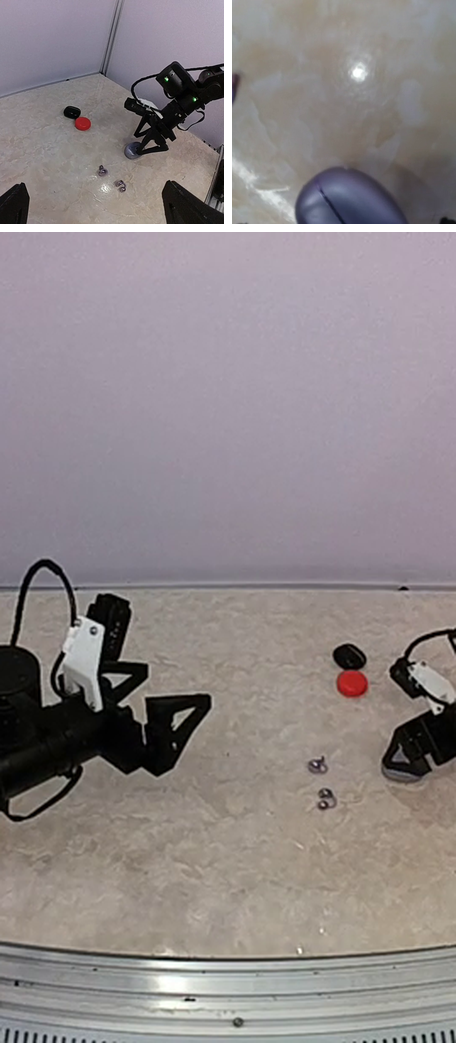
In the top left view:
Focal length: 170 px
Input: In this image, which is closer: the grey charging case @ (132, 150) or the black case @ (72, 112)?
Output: grey charging case
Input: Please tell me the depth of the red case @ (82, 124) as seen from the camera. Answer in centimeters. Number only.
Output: 49.4
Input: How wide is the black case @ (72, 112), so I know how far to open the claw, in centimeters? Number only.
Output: 5.4
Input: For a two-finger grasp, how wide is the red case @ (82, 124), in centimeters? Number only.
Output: 4.8
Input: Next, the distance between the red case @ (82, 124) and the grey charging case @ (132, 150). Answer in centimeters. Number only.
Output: 16.7
